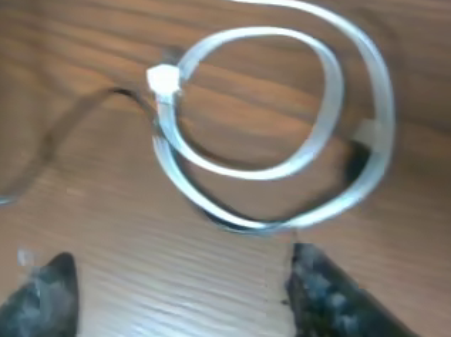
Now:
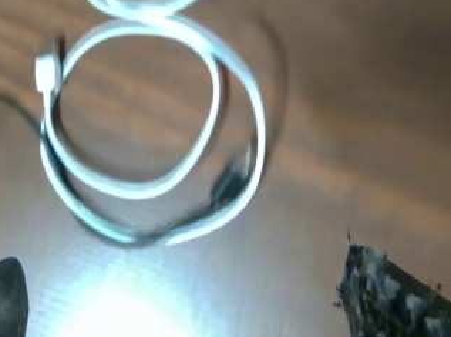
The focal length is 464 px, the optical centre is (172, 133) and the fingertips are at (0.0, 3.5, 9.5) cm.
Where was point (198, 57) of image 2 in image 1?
[310, 49]
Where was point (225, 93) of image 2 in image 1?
[341, 77]
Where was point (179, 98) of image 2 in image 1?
[295, 87]
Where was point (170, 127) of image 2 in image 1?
[288, 114]
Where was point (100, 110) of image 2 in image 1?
[217, 106]
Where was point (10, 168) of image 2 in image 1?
[129, 169]
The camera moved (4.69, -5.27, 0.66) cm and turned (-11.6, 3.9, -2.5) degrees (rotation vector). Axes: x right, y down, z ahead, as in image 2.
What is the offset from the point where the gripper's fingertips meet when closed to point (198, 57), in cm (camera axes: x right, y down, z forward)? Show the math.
In image 1: (310, 49)
Lens distortion: small
Corrected for the turn = (310, 49) rotated by (11.6, -3.9, 2.5) degrees = (289, -45)
Parallax in y = -45 - 57 = -102 px
Pixels from centre = -45 - 133 = -178 px
Depth = (focal length * move down - pixels from centre * move ahead) / parallax = (464 * (-5.27) - (-178) * 0.66) / (-102) = (-2445.28 - (-117.48)) / (-102) = -2327.8 / (-102) = 22.8 cm
Right of the camera = (x - centre x) * depth / focal length = (198 - 172) * 22.8 / 464 = 1.3 cm
Down from the camera = (y - centre y) * depth / focal length = (57 - 133) * 22.8 / 464 = -3.7 cm
Offset = (right, down, depth) - fingertips = (1.3, -3.7, 22.8) - (0.0, 3.5, 9.5) = (1.3, -7.2, 13.3) cm
Between the fingers? no
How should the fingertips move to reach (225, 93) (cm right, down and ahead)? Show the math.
In image 1: (341, 77)
Lens distortion: small
Corrected for the turn = (341, 77) rotated by (11.6, -3.9, 2.5) degrees = (317, -13)
Parallax in y = -13 - 93 = -106 px
Pixels from centre = -13 - 133 = -146 px
Depth = (focal length * move down - pixels from centre * move ahead) / parallax = (464 * (-5.27) - (-146) * 0.66) / (-106) = (-2445.28 - (-96.36)) / (-106) = -2348.92 / (-106) = 22.2 cm
Right of the camera = (x - centre x) * depth / focal length = (225 - 172) * 22.2 / 464 = 2.5 cm
Down from the camera = (y - centre y) * depth / focal length = (93 - 133) * 22.2 / 464 = -1.9 cm
Offset = (right, down, depth) - fingertips = (2.5, -1.9, 22.2) - (0.0, 3.5, 9.5) = (2.5, -5.4, 12.7) cm
Between the fingers? no
